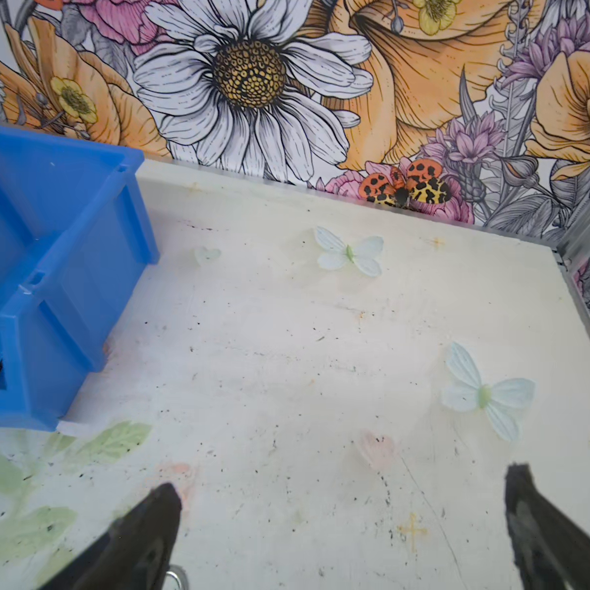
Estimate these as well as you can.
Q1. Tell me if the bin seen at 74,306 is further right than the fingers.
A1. No.

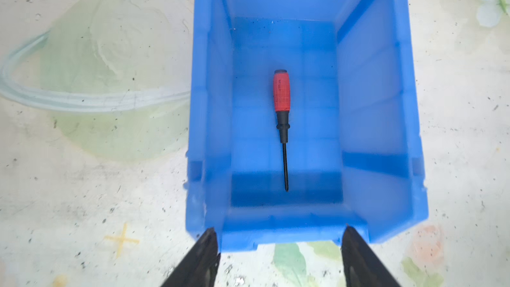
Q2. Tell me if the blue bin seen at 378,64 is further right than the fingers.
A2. Yes.

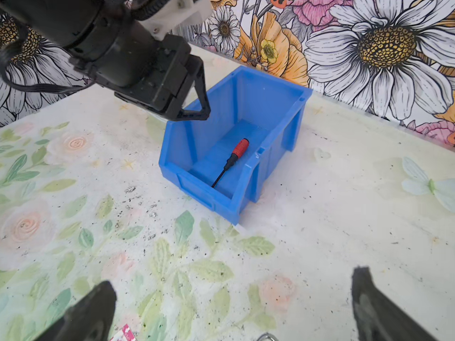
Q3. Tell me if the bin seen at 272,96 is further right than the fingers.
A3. Yes.

